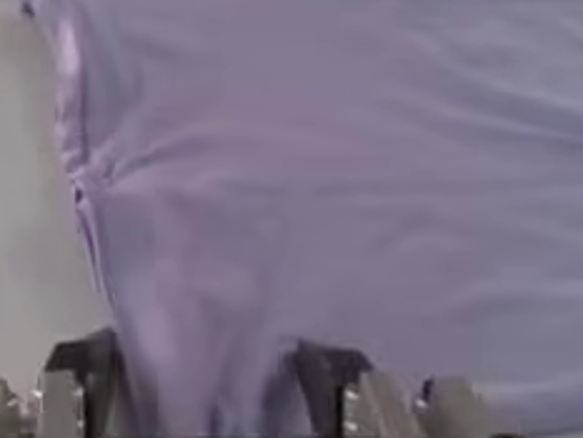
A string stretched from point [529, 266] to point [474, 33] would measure 206mm.
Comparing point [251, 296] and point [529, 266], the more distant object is point [529, 266].
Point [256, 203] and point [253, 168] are 23mm apart.
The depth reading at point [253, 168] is 315mm.
